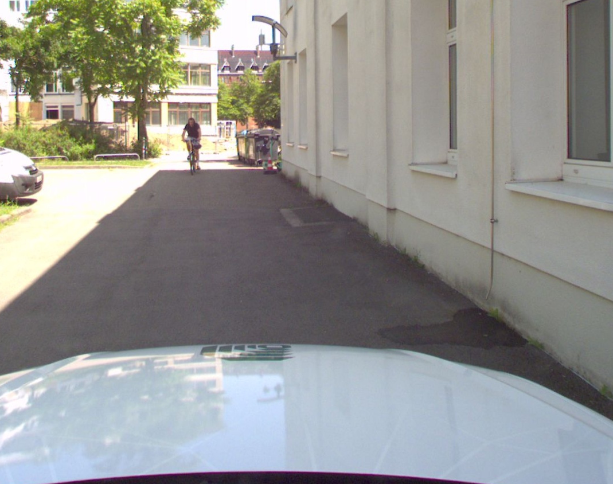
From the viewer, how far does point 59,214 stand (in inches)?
384

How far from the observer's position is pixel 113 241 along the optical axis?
24.9 ft

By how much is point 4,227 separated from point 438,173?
268 inches

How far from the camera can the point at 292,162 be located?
14945mm

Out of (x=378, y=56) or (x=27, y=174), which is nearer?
(x=378, y=56)

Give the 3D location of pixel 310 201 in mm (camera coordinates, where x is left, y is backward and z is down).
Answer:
(-51, -11102, -811)

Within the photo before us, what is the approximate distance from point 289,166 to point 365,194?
8103mm

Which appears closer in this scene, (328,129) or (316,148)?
(328,129)

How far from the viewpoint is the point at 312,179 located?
11.7 m

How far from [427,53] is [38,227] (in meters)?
6.41

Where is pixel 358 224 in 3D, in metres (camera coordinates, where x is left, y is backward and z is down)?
(-0.74, -8.41, -0.29)

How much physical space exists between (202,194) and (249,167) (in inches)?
305

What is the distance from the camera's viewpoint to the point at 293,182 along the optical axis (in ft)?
46.9

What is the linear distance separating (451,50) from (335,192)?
5.19m

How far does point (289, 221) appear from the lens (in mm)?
9039

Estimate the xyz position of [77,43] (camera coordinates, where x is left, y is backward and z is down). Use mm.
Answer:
(10902, -24231, -9187)

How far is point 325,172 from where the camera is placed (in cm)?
1078

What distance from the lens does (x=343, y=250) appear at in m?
6.88

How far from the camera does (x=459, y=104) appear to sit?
4984 millimetres

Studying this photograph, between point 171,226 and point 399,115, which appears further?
point 171,226

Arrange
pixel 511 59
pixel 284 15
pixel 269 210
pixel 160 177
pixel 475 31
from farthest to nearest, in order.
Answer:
1. pixel 160 177
2. pixel 284 15
3. pixel 269 210
4. pixel 475 31
5. pixel 511 59

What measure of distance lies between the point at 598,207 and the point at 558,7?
1.74 metres

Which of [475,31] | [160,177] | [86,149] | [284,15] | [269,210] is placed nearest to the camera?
[475,31]
